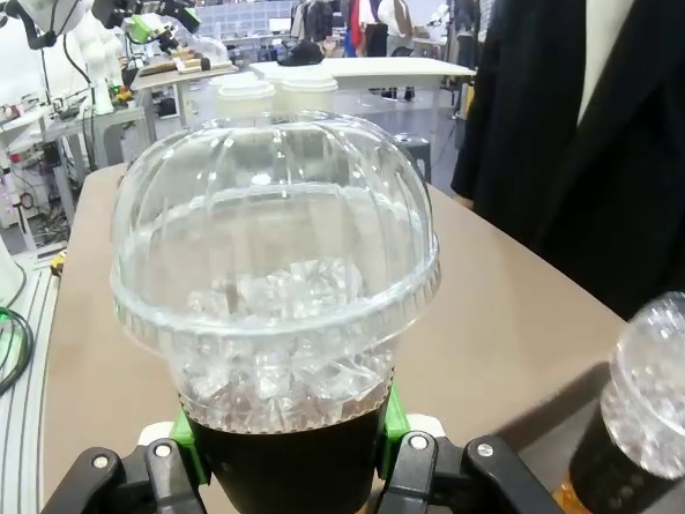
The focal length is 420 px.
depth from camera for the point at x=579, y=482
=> It's roughly 7.5 in from the lens.
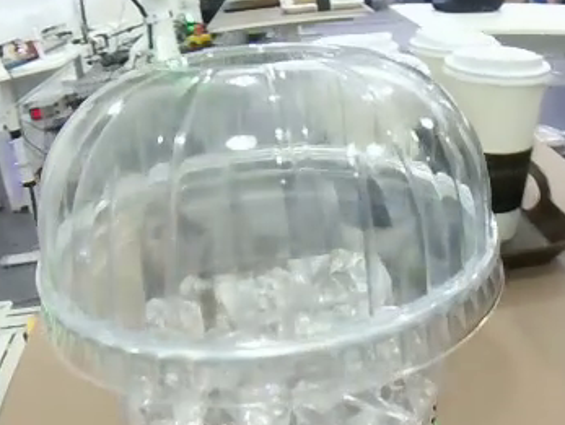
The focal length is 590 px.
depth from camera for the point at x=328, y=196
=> It's roughly 3.0 in from the lens.
